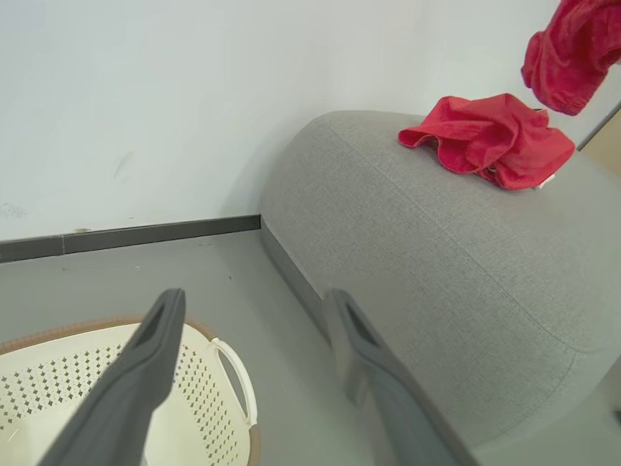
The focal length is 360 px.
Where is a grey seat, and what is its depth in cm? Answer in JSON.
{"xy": [450, 251], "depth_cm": 42.8}
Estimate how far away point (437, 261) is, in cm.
43.7
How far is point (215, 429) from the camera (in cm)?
44.6
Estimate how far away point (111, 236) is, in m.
0.661
